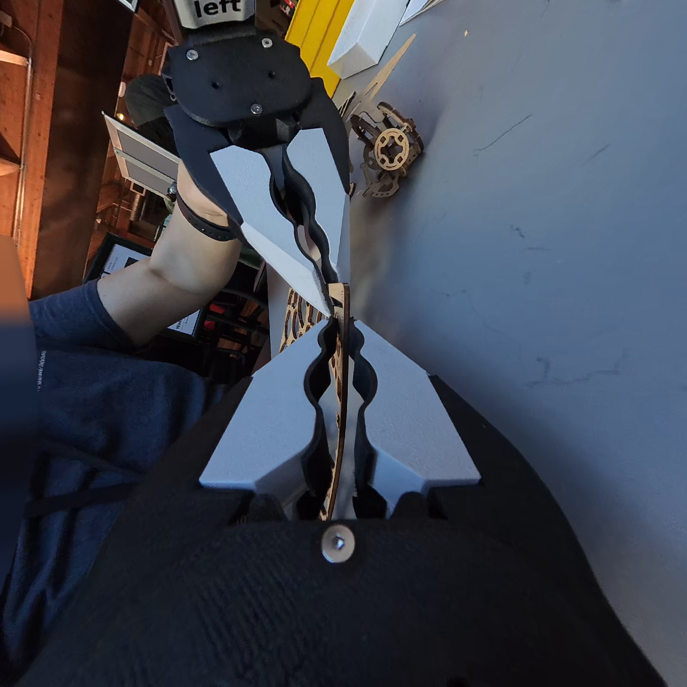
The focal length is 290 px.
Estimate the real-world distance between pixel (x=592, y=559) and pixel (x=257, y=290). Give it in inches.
54.4

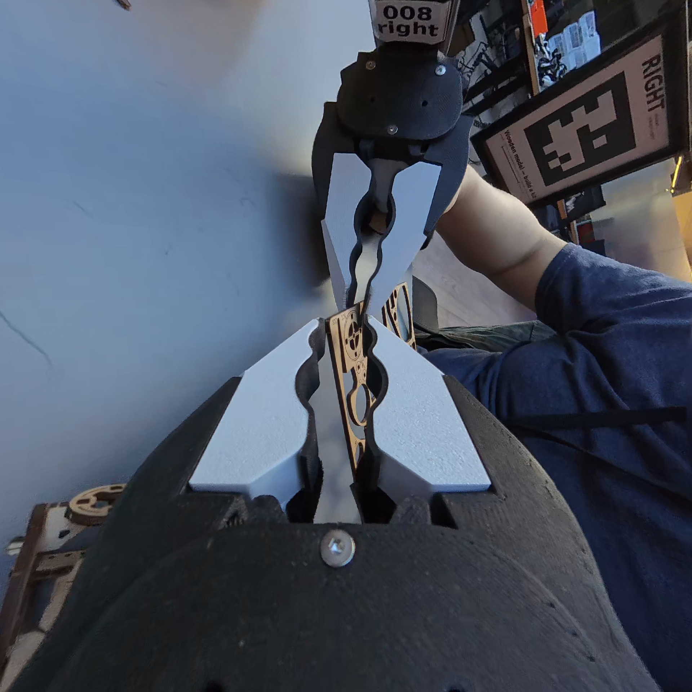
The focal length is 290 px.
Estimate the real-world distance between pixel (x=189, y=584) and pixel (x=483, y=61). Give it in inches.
190.7

